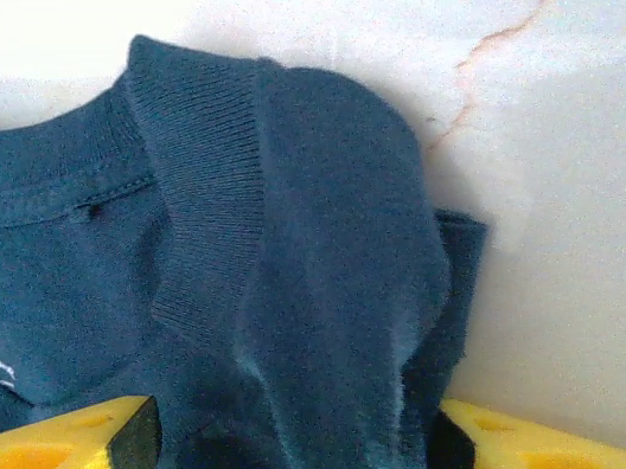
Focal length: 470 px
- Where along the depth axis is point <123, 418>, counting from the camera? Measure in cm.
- around 7.6 cm
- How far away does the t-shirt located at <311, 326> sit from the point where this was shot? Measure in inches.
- around 2.7 in
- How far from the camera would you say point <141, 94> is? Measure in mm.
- around 86 mm
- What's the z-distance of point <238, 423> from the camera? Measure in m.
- around 0.092 m
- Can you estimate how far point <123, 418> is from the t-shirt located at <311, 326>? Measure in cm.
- around 3.8 cm
